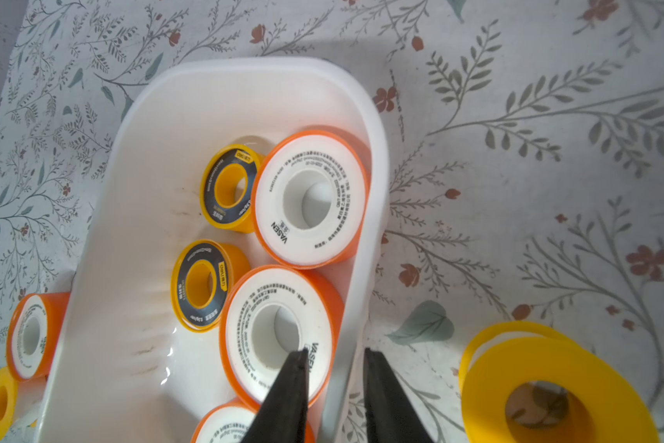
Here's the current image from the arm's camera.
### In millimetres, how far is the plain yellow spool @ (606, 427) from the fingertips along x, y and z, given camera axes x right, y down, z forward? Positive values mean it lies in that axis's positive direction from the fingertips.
(93, 16, -6)

